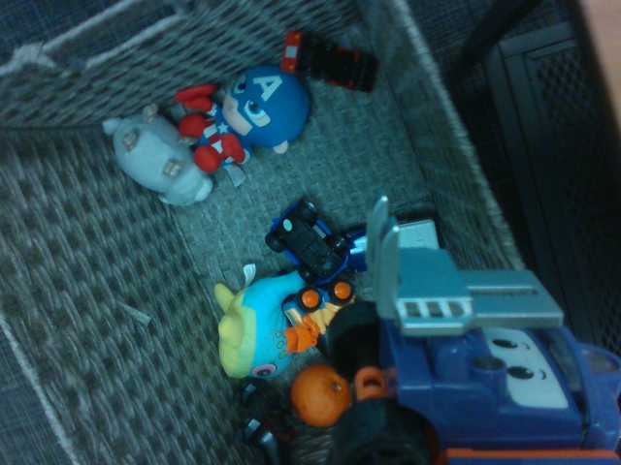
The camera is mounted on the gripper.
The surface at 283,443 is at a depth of 67 cm.
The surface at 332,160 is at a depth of 68 cm.
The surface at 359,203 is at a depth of 69 cm.
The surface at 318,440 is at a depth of 71 cm.
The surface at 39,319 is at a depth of 48 cm.
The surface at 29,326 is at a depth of 47 cm.
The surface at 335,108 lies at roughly 67 cm from the camera.
